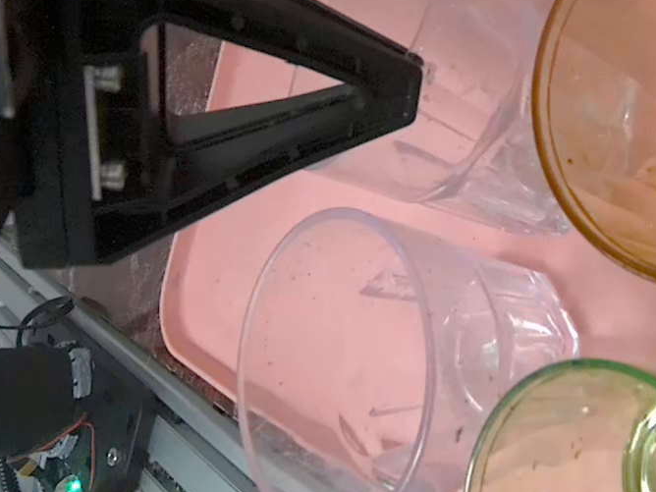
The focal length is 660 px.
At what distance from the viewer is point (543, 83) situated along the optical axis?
147 millimetres

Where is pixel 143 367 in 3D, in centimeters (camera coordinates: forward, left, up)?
(47.4, 11.0, -6.7)

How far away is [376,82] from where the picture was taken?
0.156 m

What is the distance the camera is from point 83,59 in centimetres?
12.9

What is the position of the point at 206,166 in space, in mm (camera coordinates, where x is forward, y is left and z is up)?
(160, 26, 18)

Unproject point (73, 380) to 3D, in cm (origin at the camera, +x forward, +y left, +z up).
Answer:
(50.4, 16.0, -7.7)

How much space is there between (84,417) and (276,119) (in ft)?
1.274

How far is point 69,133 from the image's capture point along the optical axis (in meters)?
0.136

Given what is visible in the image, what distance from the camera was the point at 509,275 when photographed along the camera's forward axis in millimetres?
228

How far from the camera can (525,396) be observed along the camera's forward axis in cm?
16.0

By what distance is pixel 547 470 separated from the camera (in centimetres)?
18.2

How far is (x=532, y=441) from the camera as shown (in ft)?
0.570

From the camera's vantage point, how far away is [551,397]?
0.163m

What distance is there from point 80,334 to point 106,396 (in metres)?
0.073

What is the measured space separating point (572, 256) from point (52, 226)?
16.9cm
